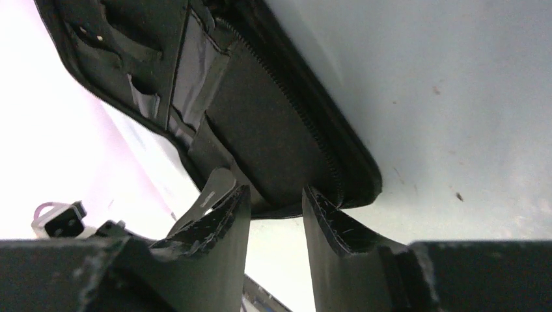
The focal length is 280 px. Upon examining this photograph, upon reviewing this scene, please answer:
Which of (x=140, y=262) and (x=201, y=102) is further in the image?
(x=201, y=102)

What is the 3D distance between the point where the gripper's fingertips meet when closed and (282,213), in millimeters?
41

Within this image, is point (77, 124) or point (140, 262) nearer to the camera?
point (140, 262)

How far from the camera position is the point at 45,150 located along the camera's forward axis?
660 mm

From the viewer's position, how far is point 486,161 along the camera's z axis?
0.258ft

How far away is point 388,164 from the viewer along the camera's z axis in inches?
4.21

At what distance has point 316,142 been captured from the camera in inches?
4.80

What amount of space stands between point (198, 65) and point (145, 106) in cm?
11.4

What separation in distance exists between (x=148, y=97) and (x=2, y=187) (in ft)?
2.14

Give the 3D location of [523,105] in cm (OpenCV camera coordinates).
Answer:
(5.8, -1.2, 6.6)

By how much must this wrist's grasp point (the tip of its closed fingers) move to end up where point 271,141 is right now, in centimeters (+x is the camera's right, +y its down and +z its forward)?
(-0.3, -2.6, 0.0)

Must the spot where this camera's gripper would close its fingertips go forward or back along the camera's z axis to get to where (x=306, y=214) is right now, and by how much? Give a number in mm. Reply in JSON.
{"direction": "back", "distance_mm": 30}

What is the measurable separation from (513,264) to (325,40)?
0.09 metres

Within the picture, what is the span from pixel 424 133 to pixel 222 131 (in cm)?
12.9

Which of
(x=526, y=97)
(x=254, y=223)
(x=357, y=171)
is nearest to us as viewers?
(x=526, y=97)

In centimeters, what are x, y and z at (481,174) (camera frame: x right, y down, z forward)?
(6.0, 0.5, 8.2)

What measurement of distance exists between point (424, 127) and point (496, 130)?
0.02 meters

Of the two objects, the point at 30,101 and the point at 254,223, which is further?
the point at 30,101

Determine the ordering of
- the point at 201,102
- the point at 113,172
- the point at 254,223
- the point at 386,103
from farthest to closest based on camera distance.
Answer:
the point at 113,172, the point at 254,223, the point at 201,102, the point at 386,103

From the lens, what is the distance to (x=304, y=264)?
0.23m

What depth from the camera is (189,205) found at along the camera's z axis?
49.3 centimetres

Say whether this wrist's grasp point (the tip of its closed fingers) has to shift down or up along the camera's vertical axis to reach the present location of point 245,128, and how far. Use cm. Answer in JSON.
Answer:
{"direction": "up", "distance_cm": 3.4}

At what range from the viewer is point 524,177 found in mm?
73

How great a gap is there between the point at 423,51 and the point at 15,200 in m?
0.86

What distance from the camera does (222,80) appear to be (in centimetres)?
15.1

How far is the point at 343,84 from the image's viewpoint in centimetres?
10.2

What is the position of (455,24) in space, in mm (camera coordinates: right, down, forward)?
(43, -32, 67)
